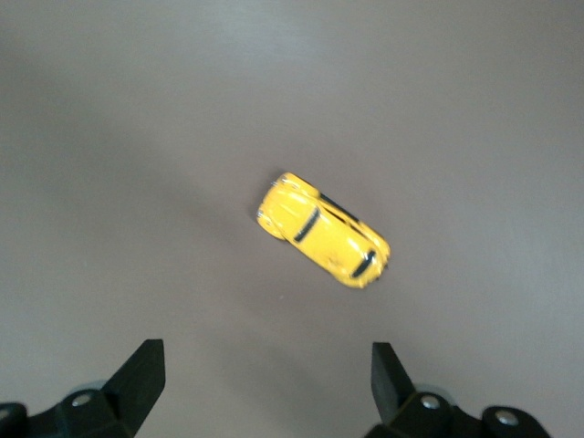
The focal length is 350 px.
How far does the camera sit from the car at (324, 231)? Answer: 24.9 centimetres
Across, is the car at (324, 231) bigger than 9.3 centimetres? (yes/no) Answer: No
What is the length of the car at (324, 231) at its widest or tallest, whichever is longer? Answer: 10.5 centimetres
